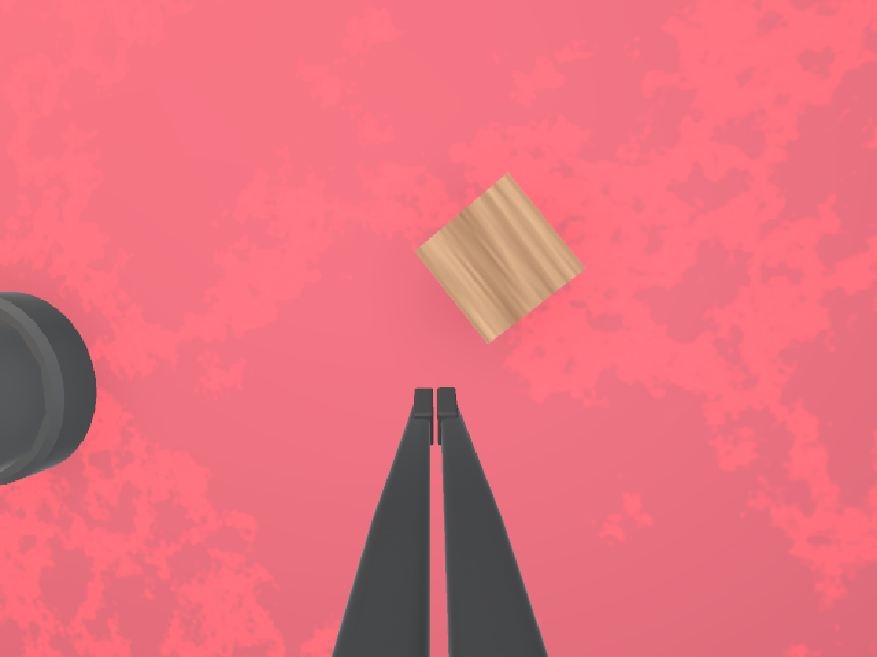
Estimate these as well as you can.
the spot at (639, 620) distance from fingertips: 0.150 meters
required fingertip move to reach the cube at (499, 259): 0.021 meters right, 0.028 meters up, 0.045 meters forward
the spot at (528, 416) from fingertips, gripper axes: 0.039 meters right, 0.042 meters down, 0.064 meters forward
the spot at (805, 253) separation from fingertips: 0.153 meters
